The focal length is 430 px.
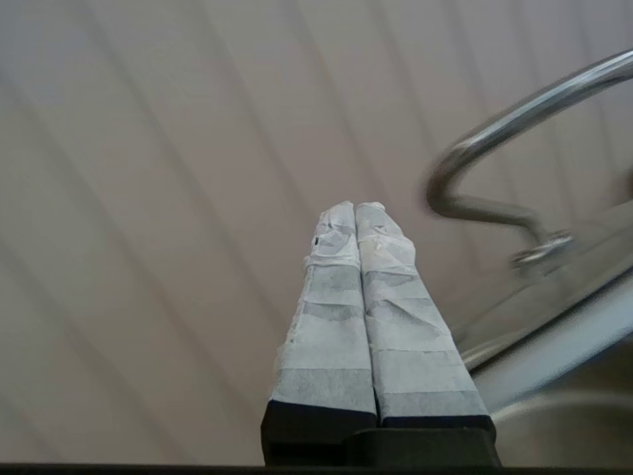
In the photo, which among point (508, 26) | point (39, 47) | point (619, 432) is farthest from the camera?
point (508, 26)

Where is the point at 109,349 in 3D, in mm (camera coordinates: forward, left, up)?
(364, 177, -96)

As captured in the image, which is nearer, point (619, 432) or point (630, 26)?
point (619, 432)

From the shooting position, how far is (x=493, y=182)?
47.7 cm

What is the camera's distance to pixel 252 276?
39.9cm

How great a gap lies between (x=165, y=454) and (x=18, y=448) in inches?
4.70

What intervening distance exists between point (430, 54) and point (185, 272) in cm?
31.3

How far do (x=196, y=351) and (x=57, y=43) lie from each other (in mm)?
271

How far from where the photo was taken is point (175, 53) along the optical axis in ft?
1.114

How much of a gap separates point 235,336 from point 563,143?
43.1 centimetres

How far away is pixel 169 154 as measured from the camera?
351 mm

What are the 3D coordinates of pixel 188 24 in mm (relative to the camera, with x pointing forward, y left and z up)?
(339, 101, 168)

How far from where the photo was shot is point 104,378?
14.43 inches

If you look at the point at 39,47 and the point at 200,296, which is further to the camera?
the point at 200,296

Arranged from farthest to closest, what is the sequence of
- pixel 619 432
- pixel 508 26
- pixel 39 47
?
1. pixel 508 26
2. pixel 619 432
3. pixel 39 47

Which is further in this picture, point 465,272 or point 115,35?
point 465,272

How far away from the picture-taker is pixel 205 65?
0.349 meters

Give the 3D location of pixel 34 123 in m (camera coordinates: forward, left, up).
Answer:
(0.314, 0.207, 0.084)

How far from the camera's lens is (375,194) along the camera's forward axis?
0.429 meters

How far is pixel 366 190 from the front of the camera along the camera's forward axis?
0.424 metres

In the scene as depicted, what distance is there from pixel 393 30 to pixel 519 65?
158 mm

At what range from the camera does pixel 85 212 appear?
0.337 metres

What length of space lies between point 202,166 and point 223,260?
0.277 feet
